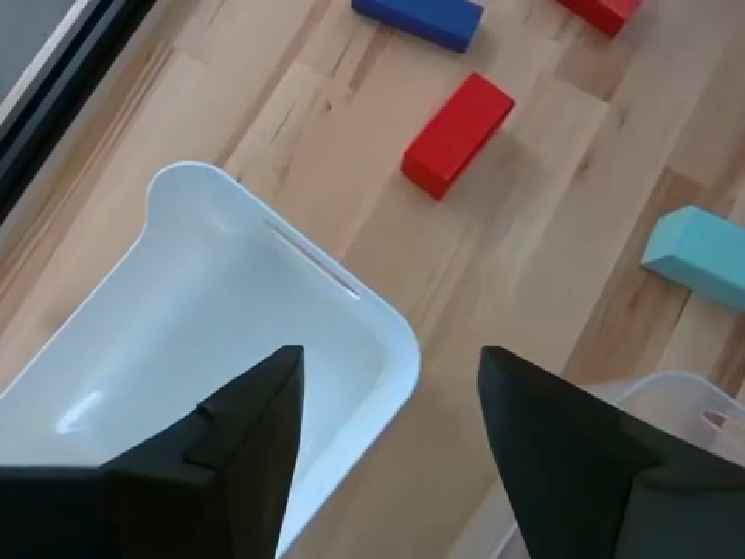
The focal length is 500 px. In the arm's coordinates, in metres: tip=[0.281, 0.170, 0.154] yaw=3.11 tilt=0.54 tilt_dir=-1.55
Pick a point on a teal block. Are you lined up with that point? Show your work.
Teal block: at (734, 266)
Spot straight below the gripper: (384, 377)
Gap right in the picture ≈ 0.178 m
Gap up in the picture ≈ 0.054 m
Picture right, in the arm's axes = (cos(yaw), sin(yaw)) = (cos(3.11), sin(3.11)) = (-1.000, 0.032)
Picture up, in the arm's axes = (-sin(yaw), cos(yaw)) = (-0.032, -1.000)
Move = gap right · picture right + gap up · picture up = 0.178 · (-1.000, 0.032) + 0.054 · (-0.032, -1.000) = (-0.180, -0.048) m
New position = tip + move = (0.281, 0.170) + (-0.180, -0.048) = (0.101, 0.122) m
Distance to move = √((-0.180)² + (-0.048)²) = 0.186 m
Lined up (within 0.02 m)? 0.186 ≥ 0.02, so no
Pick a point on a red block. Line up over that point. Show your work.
Red block: at (466, 121)
Spot straight below the gripper: (384, 377)
Gap right in the picture ≈ 0.045 m
Gap up in the picture ≈ 0.132 m
Picture right, in the arm's axes = (cos(yaw), sin(yaw)) = (cos(3.11), sin(3.11)) = (-1.000, 0.032)
Picture up, in the arm's axes = (-sin(yaw), cos(yaw)) = (-0.032, -1.000)
Move = gap right · picture right + gap up · picture up = 0.045 · (-1.000, 0.032) + 0.132 · (-0.032, -1.000) = (-0.049, -0.131) m
New position = tip + move = (0.281, 0.170) + (-0.049, -0.131) = (0.232, 0.039) m
Distance to move = √((-0.049)² + (-0.131)²) = 0.140 m
Lined up to begin with (within 0.02 m)? 0.140 ≥ 0.02, so no
